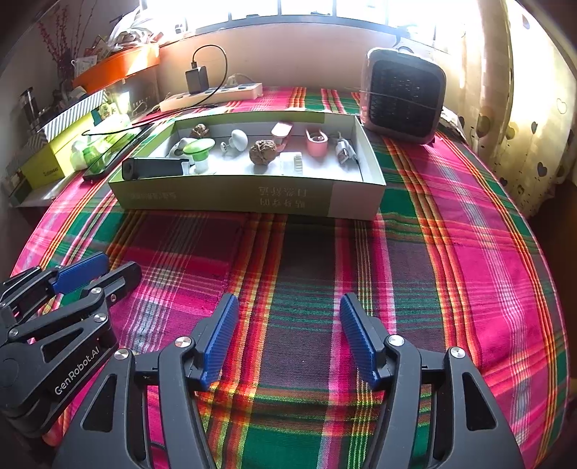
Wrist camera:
Question: Find the depth of the spot at pixel 415,220.
A. 7 in
B. 3 in
C. 14 in
Answer: A

Question: For this image, determine the depth of the spot at pixel 249,213.
A. 3 in
B. 7 in
Answer: B

Question: Distance of the spot at pixel 127,137 from the lens?
A. 2 in
B. 4 in
C. 7 in
D. 13 in
Answer: D

Question: Can you tell if the spot at pixel 154,188 is more than 5 in away from the camera?
A. No
B. Yes
Answer: B

Question: What depth would a depth sensor at the camera report for the spot at pixel 353,226?
A. 19 in
B. 4 in
C. 6 in
D. 11 in
Answer: C

Question: Which lies at a shorter distance from the camera: the spot at pixel 285,163 or the spot at pixel 390,280?
A. the spot at pixel 390,280
B. the spot at pixel 285,163
Answer: A

